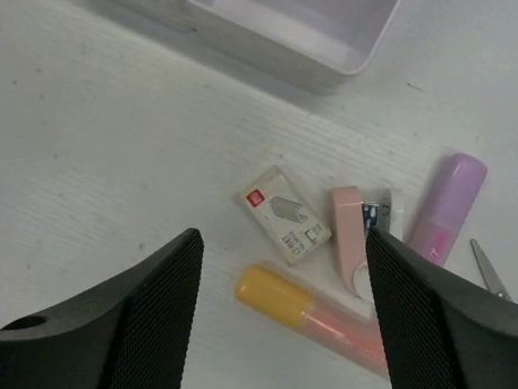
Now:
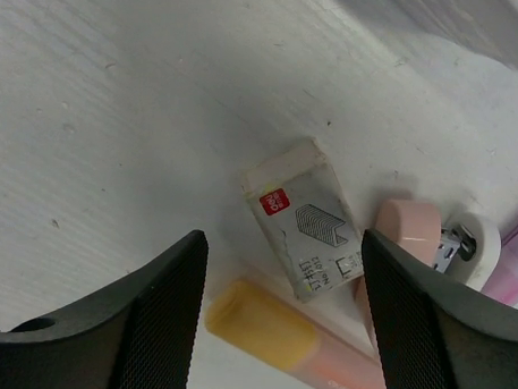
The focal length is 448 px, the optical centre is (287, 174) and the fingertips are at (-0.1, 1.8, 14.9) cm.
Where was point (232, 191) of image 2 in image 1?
[228, 196]
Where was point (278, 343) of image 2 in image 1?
[286, 307]
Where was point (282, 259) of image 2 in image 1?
[271, 236]
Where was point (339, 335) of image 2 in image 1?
[328, 293]
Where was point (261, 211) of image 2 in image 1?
[249, 205]
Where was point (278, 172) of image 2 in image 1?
[253, 180]
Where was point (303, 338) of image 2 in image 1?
[304, 302]
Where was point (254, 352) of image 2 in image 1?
[270, 315]
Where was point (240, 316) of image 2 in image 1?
[256, 288]
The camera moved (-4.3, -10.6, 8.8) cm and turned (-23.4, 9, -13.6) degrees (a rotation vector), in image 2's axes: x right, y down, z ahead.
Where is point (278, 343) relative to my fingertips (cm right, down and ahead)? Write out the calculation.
In image 1: (286, 307)
Lens distortion: small
Without the rotation = (286, 307) rotated by (23.4, -9, 13.6) degrees = (207, 110)
Disparity in y = 110 - 343 = -233 px
Pixels from centre = 110 - 174 = -64 px
Depth = (focal length * move down - pixels from centre * move ahead) / disparity = (448 * (-10.6) - (-64) * 8.8) / (-233) = (-4748.8 - (-563.2)) / (-233) = -4185.6 / (-233) = 18.0 cm
Right of the camera = (x - centre x) * depth / focal length = (278 - 287) * 18.0 / 448 = -0.4 cm
Down from the camera = (y - centre y) * depth / focal length = (343 - 174) * 18.0 / 448 = 6.8 cm
Offset = (right, down, depth) - fingertips = (-0.4, 6.8, 18.0) - (-0.1, 1.8, 14.9) = (-0.3, 5.0, 3.1) cm
Between the fingers? no
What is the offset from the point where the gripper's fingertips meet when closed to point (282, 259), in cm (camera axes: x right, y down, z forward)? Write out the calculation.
In image 1: (271, 236)
Lens distortion: small
Without the rotation = (271, 236) rotated by (23.4, -9, 13.6) degrees = (205, 36)
Disparity in y = 36 - 259 = -223 px
Pixels from centre = 36 - 174 = -138 px
Depth = (focal length * move down - pixels from centre * move ahead) / disparity = (448 * (-10.6) - (-138) * 8.8) / (-223) = (-4748.8 - (-1214.4)) / (-223) = -3534.4 / (-223) = 15.8 cm
Right of the camera = (x - centre x) * depth / focal length = (282 - 287) * 15.8 / 448 = -0.2 cm
Down from the camera = (y - centre y) * depth / focal length = (259 - 174) * 15.8 / 448 = 3.0 cm
Offset = (right, down, depth) - fingertips = (-0.2, 3.0, 15.8) - (-0.1, 1.8, 14.9) = (-0.1, 1.2, 0.9) cm
Between the fingers? maybe
